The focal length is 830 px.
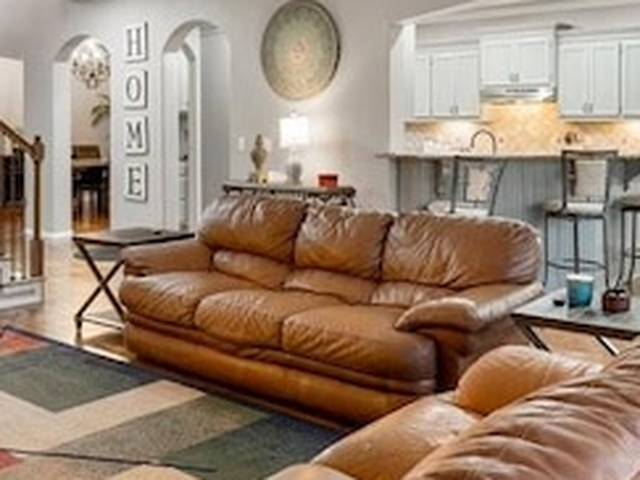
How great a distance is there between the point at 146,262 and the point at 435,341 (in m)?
1.90

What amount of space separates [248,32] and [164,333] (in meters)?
3.54

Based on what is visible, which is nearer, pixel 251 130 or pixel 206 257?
pixel 206 257

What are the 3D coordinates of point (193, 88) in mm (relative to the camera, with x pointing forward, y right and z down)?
(9422, -1477, -1771)

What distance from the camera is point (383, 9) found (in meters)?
6.13

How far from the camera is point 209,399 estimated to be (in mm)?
3969

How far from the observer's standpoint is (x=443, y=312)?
10.9ft

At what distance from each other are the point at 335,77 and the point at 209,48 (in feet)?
12.3

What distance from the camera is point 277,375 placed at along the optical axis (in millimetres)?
3803

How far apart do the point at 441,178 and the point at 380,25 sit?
49.6 inches

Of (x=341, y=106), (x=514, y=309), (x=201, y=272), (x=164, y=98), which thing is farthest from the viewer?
(x=164, y=98)

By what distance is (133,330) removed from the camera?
4490 mm

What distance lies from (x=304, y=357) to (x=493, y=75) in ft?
21.3

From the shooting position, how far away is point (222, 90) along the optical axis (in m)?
9.80

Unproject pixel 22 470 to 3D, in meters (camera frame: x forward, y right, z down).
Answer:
(3.18, -1.11, 0.84)

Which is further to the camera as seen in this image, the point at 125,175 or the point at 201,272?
the point at 125,175

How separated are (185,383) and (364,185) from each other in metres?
2.78

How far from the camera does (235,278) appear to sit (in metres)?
4.55

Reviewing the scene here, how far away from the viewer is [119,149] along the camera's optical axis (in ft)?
29.1

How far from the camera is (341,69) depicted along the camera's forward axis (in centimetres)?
645

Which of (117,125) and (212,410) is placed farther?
(117,125)

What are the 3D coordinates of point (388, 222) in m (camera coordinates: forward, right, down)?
(4.26, 0.34, -0.10)

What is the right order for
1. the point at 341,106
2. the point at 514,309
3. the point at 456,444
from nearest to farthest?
1. the point at 456,444
2. the point at 514,309
3. the point at 341,106
